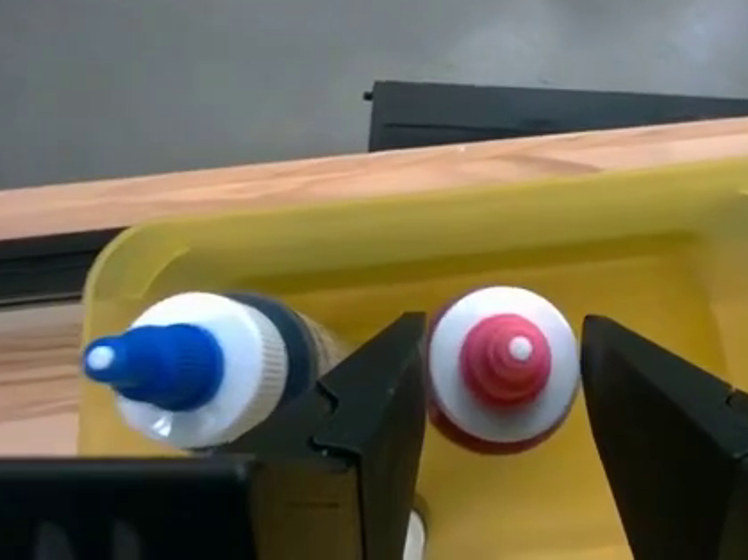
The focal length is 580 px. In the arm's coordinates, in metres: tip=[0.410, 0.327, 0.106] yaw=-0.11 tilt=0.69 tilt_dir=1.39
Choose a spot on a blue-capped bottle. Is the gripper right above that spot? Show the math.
Blue-capped bottle: at (216, 355)
Going straight down, the gripper lands at: (514, 344)
Gap right in the picture ≈ -0.051 m
Gap up in the picture ≈ -0.005 m
Picture right, in the arm's axes = (cos(yaw), sin(yaw)) = (cos(-0.11), sin(-0.11)) = (0.994, -0.110)
Picture up, in the arm's axes = (-sin(yaw), cos(yaw)) = (0.110, 0.994)
Move = gap right × picture right + gap up × picture up = -0.051 × (0.994, -0.110) + (-0.005) × (0.110, 0.994) = (-0.051, 0.001) m
New position = tip + move = (0.410, 0.327) + (-0.051, 0.001) = (0.359, 0.328) m
Length of the move = √((-0.051)² + 0.001²) = 0.051 m
Lined up (within 0.02 m)? 0.051 ≥ 0.02, so no
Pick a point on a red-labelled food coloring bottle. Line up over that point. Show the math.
Red-labelled food coloring bottle: at (502, 354)
Going straight down, the gripper lands at: (514, 344)
Gap right in the picture ≈ -0.004 m
Gap up in the picture ≈ -0.004 m
Picture right, in the arm's axes = (cos(yaw), sin(yaw)) = (cos(-0.11), sin(-0.11)) = (0.994, -0.110)
Picture up, in the arm's axes = (-sin(yaw), cos(yaw)) = (0.110, 0.994)
Move = gap right × picture right + gap up × picture up = -0.004 × (0.994, -0.110) + (-0.004) × (0.110, 0.994) = (-0.004, -0.004) m
New position = tip + move = (0.410, 0.327) + (-0.004, -0.004) = (0.406, 0.323) m
Length of the move = √((-0.004)² + (-0.004)²) = 0.006 m
Lined up before moving (within 0.02 m)? 0.006 < 0.02, so yes
